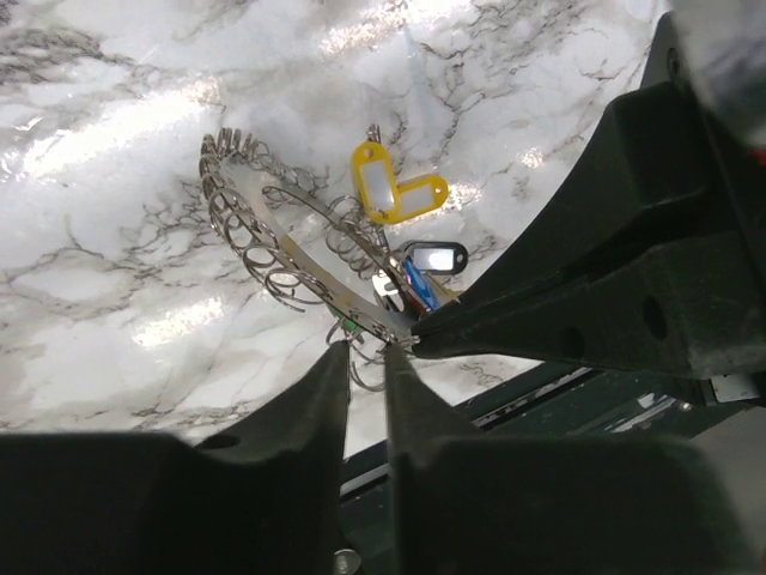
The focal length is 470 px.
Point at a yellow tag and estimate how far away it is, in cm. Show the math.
Location: (391, 203)
Endpoints: (352, 169), (428, 210)
Span in the image = √((428 − 352)² + (210 − 169)²) = 86 px
True span ≈ 5.5 cm
Depth = focal length × true span / span in the image = 470 × 5.5 / 86 = 30.1 cm
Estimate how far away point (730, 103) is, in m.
0.073
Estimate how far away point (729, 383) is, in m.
0.108
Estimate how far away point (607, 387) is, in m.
0.403
